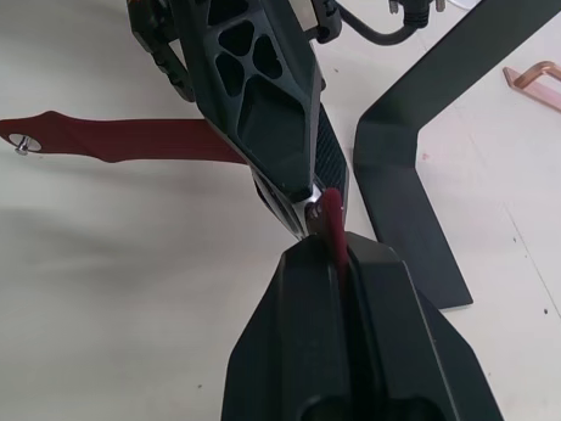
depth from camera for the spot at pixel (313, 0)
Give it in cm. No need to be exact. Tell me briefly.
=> Roughly 14 cm from the viewpoint.
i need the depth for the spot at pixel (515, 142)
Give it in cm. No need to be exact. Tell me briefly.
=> Looks like 40 cm.
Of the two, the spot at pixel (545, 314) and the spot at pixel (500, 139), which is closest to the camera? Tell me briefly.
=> The spot at pixel (545, 314), I think.
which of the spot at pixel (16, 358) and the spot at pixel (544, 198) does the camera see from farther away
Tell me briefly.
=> The spot at pixel (544, 198) lies farther out.
